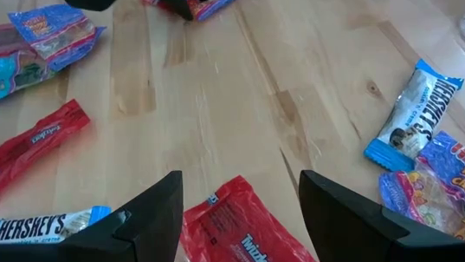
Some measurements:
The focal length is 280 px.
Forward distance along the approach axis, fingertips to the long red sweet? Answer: Still 11.3cm.
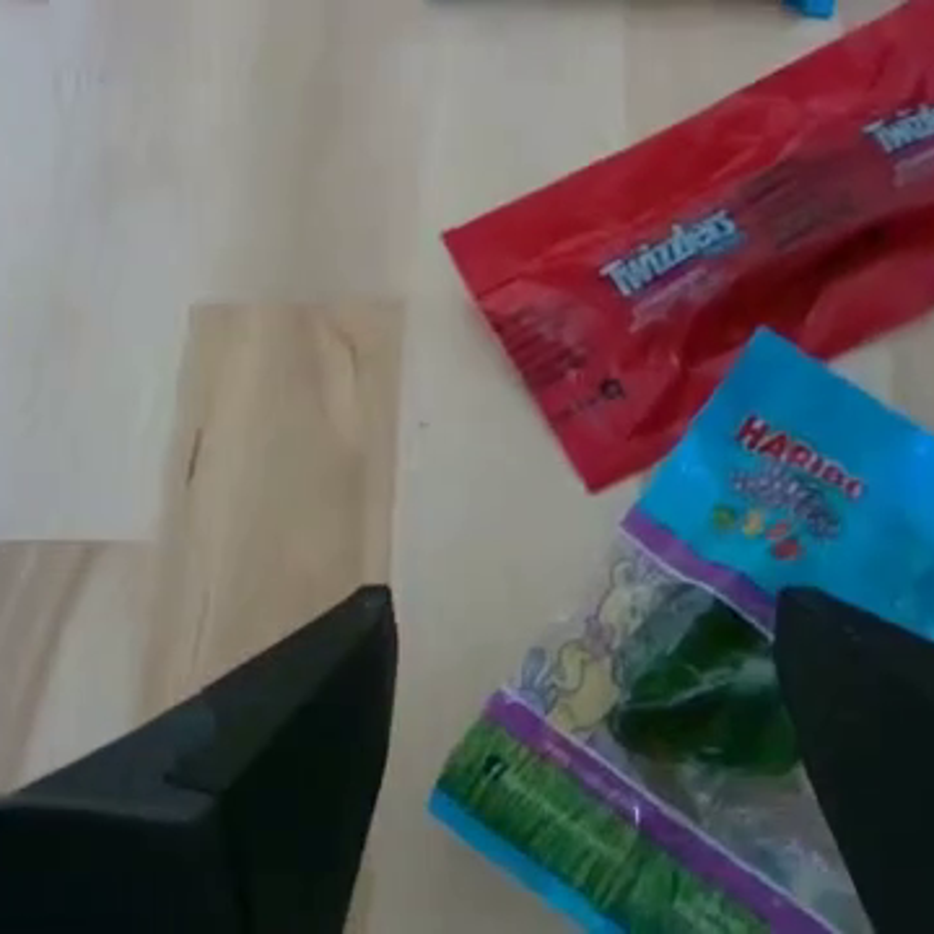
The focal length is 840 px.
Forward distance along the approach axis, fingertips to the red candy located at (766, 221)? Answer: Still 6.3cm.
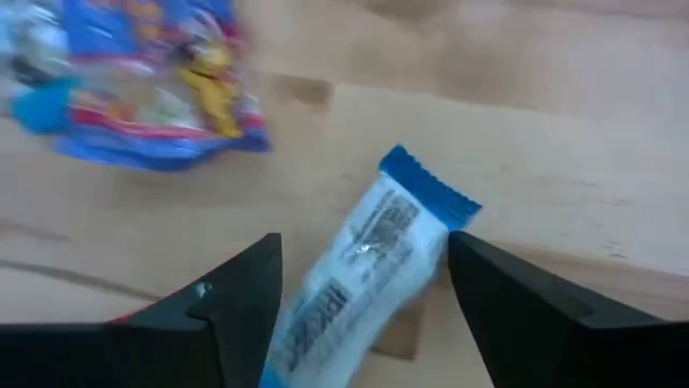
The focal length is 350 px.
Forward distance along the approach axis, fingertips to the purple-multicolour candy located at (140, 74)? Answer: Still 3.2cm.
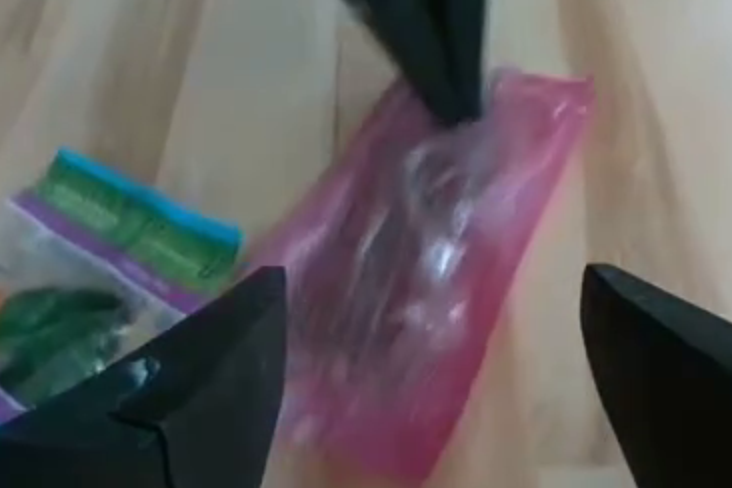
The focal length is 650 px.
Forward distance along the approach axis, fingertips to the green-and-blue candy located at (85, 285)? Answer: Still 3.0cm.
